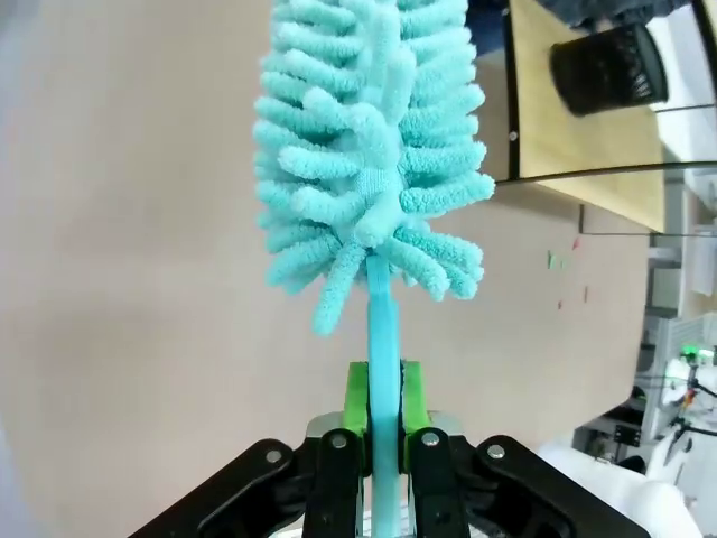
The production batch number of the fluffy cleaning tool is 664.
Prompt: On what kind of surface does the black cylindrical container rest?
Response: A light wooden surface

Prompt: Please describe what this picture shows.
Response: A black gripper with green pads holds a fluffy turquoise duster by its handle, with a pale surface, a black container and cluttered equipment in the background.

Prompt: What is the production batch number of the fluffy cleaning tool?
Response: 664

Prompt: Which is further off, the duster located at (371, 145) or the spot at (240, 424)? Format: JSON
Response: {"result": "spot at (240, 424)"}

